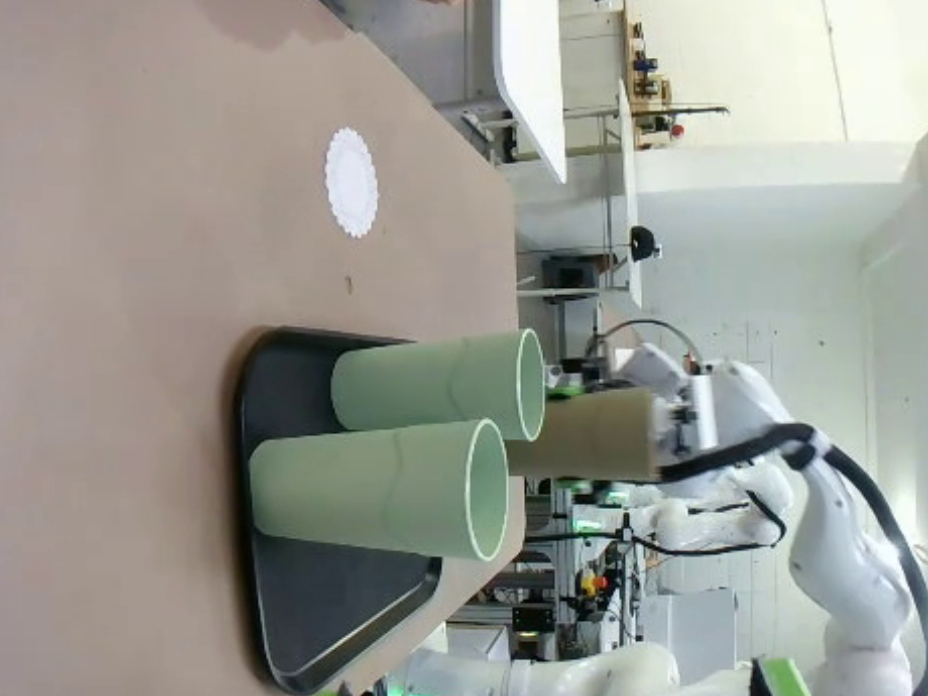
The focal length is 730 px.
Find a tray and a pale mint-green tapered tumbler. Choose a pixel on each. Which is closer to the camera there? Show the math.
Tray: pixel (321, 598), depth ≈ 53.3 cm
Pale mint-green tapered tumbler: pixel (420, 491), depth ≈ 40.7 cm
Comparison: 40.7 < 53.3
Closer: pale mint-green tapered tumbler
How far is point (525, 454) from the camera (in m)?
0.66
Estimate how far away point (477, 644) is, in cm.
232.2
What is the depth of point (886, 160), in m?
3.80
